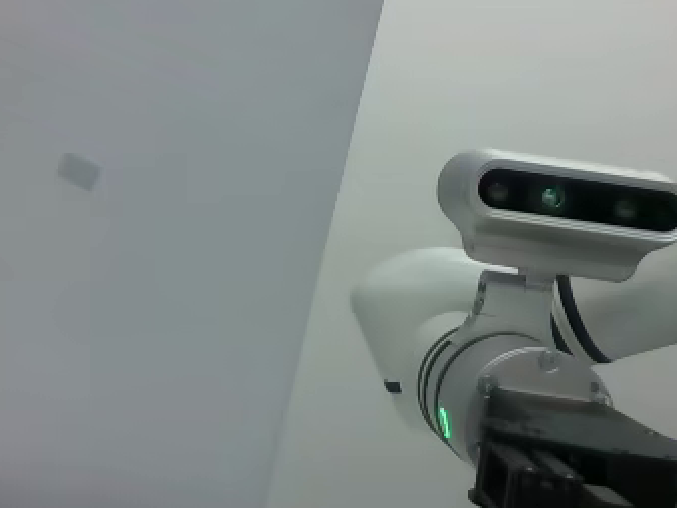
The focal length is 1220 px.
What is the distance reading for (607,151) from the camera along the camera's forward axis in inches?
68.98

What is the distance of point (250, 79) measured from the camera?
93.3 cm

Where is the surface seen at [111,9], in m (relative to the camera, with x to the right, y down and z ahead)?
(-0.170, -0.185, 0.908)

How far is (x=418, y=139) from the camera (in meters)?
1.716

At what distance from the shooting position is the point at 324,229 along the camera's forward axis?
0.952 metres

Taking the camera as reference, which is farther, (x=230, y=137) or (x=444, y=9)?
(x=444, y=9)

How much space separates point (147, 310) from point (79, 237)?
3.00 inches

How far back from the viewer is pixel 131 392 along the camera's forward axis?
0.928 metres

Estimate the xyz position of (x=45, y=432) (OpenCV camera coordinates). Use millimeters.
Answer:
(-223, 137, 916)

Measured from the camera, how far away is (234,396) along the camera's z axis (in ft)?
3.102

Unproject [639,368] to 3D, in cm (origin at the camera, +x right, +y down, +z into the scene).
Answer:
(41.4, 15.9, 176.4)

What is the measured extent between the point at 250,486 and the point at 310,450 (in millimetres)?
800

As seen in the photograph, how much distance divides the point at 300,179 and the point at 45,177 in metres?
0.196

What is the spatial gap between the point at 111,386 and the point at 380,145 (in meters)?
0.860

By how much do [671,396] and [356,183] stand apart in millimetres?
529

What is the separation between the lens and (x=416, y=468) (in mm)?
1766

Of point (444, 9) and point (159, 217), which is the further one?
point (444, 9)

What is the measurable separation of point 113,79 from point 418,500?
1.026 meters

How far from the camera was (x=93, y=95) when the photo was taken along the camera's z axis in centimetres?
91.0

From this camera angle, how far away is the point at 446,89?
1717 mm

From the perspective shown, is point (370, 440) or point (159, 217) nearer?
point (159, 217)
